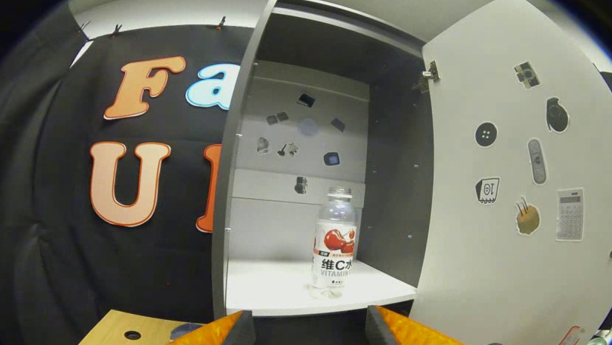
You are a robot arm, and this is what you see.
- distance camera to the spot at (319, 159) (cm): 64.9
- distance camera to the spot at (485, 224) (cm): 26.8
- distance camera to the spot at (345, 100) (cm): 70.8
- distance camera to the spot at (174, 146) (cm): 68.3
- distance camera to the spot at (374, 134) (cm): 66.2
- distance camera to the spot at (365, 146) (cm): 69.5
